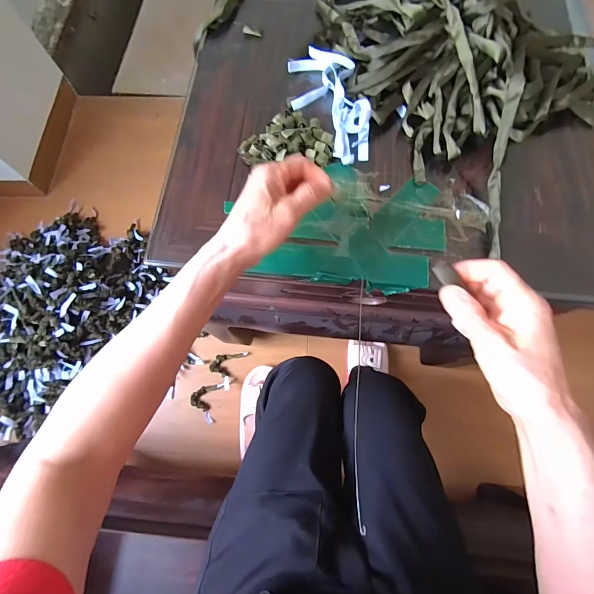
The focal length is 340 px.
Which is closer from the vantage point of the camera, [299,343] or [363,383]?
[363,383]

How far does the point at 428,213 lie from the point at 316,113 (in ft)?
0.683

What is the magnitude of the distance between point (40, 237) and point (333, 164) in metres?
0.961

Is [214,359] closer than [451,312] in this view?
No

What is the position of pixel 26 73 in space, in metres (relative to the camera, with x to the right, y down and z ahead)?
(-0.792, -0.657, 0.965)

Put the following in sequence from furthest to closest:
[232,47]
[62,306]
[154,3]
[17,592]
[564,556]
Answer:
[154,3] → [62,306] → [232,47] → [564,556] → [17,592]

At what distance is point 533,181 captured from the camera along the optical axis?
1.420ft

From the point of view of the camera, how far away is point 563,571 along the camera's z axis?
0.831 feet

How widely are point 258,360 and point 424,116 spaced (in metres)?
0.724

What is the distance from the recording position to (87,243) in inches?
40.37

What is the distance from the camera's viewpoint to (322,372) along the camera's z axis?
559 millimetres

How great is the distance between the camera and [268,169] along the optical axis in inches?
11.65

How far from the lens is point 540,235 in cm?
41.6

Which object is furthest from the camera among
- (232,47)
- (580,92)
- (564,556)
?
(232,47)

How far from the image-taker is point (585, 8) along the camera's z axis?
1.186 m

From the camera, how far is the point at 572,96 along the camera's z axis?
1.397 feet

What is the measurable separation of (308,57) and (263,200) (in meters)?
0.326

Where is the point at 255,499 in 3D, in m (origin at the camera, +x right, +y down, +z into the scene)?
(-0.050, 0.244, 0.434)

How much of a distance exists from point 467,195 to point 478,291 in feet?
0.600

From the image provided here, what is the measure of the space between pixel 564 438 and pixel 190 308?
28.6cm

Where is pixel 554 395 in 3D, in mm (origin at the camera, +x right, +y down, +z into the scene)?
(175, 66, 240)

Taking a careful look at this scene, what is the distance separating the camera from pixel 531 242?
16.41 inches

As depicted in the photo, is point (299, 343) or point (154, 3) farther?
point (154, 3)
